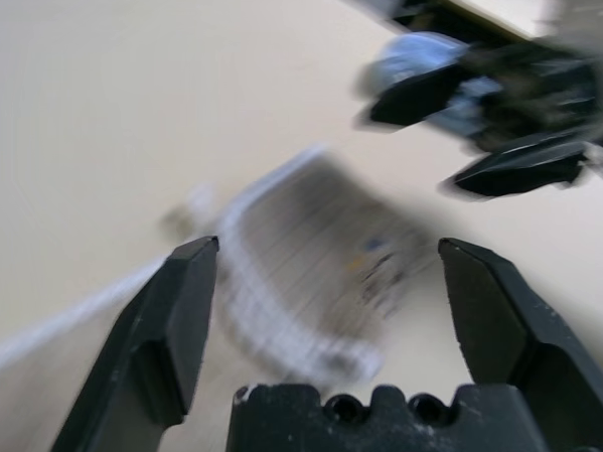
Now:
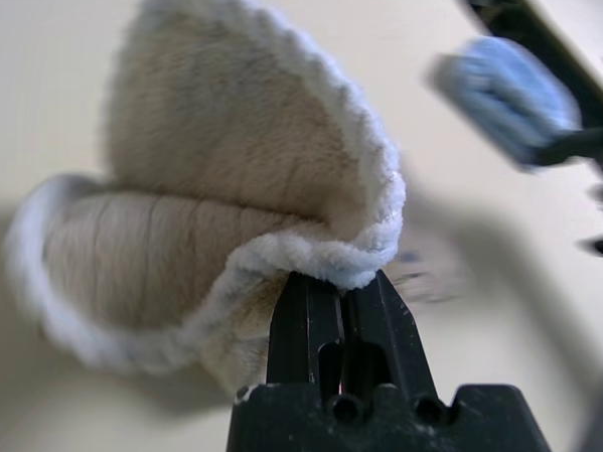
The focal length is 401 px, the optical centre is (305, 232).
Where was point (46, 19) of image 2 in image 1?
out of view
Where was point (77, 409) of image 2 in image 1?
out of view
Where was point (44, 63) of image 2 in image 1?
out of view
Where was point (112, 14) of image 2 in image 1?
[12, 137]
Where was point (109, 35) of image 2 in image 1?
[11, 156]
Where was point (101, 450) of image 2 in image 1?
out of view
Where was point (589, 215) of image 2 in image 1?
hidden
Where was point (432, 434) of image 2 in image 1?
on the gripper
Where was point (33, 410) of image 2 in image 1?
out of view
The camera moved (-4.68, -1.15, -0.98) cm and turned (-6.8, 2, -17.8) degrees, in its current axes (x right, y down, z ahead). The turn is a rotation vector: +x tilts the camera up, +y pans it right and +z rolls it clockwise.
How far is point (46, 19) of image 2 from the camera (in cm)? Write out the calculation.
In image 1: out of view, so can't triangulate
Estimated depth ~ 23.3 cm
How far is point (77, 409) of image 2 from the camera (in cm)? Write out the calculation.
In image 1: out of view, so can't triangulate
Estimated depth ~ 15.4 cm
